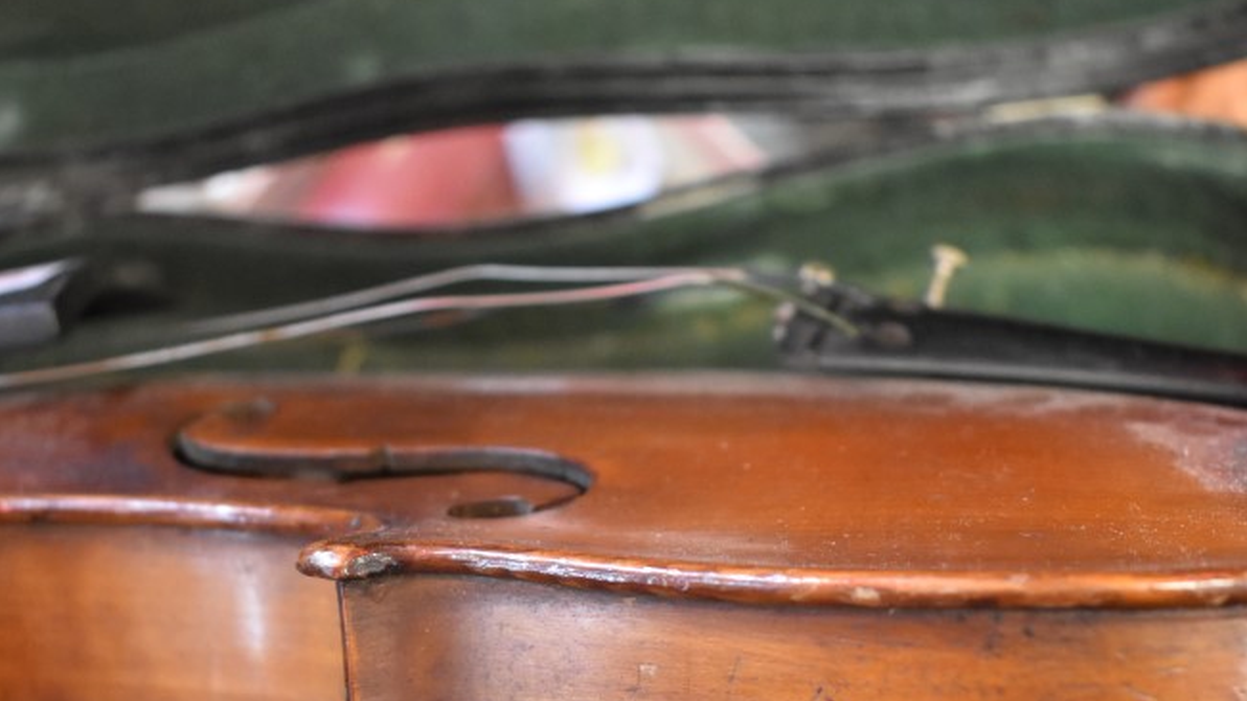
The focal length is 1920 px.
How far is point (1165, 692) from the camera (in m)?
0.169
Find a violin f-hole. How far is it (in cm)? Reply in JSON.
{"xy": [378, 460], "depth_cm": 24.4}
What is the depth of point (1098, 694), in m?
0.170
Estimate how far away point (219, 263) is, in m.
0.331
